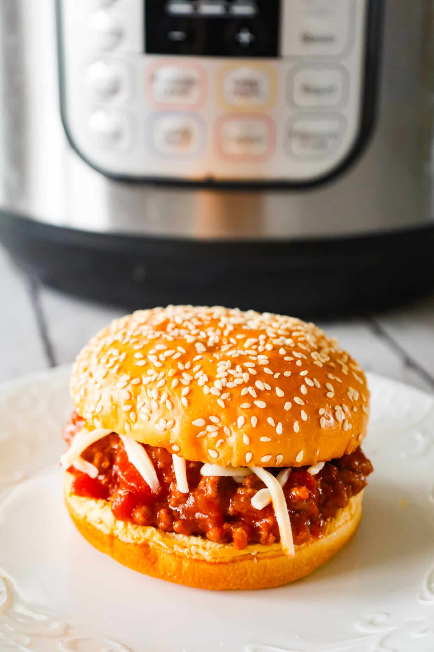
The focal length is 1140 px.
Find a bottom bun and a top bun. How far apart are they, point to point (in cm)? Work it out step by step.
Bottom bun: at (202, 551), depth ≈ 38.3 cm
Top bun: at (224, 386), depth ≈ 38.3 cm
Offset in the image plane ≈ 5.6 cm
Depth offset = 38.3 - 38.3 = 0.0 cm
Straight-line distance = √(offset in the image plane² + depth offset²) = √(5.6² + 0.0²) = 5.6 cm
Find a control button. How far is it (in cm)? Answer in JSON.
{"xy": [314, 136], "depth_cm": 50.1}
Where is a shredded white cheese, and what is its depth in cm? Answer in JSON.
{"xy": [278, 509], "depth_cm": 37.6}
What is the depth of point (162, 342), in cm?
40.6
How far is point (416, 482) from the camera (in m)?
0.438
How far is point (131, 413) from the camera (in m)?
0.387
